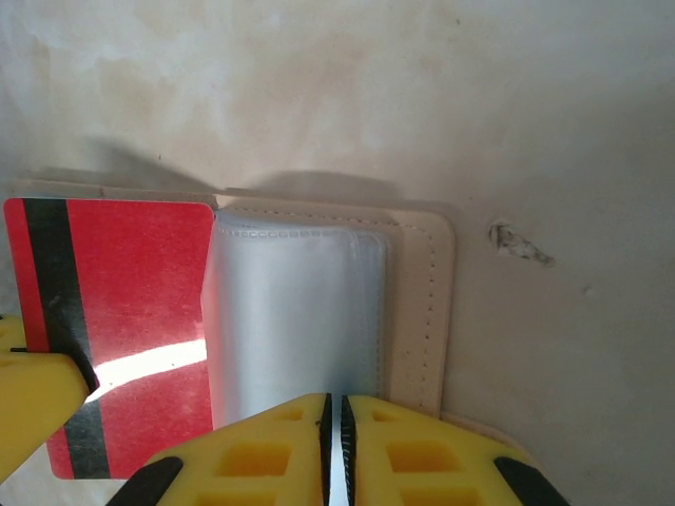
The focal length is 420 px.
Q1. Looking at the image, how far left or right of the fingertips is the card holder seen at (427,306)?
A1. right 1.7 cm

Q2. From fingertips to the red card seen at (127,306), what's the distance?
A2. 6.3 cm

